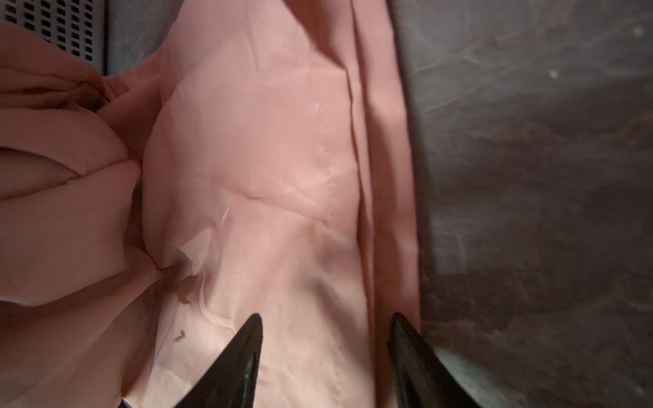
farther from camera (the spot at pixel (415, 269) vs the spot at pixel (255, 75)): the spot at pixel (255, 75)
the spot at pixel (254, 225) depth estimate: 13 cm
depth reading for the spot at pixel (323, 134): 11 cm
depth of the spot at pixel (303, 231): 11 cm
the spot at pixel (585, 43) distance to camera: 7 cm
distance from camera to the spot at pixel (50, 140): 13 cm
the spot at pixel (303, 231) distance from the spot at pixel (415, 269): 5 cm
the spot at pixel (255, 75) / the spot at pixel (323, 134) distance: 5 cm
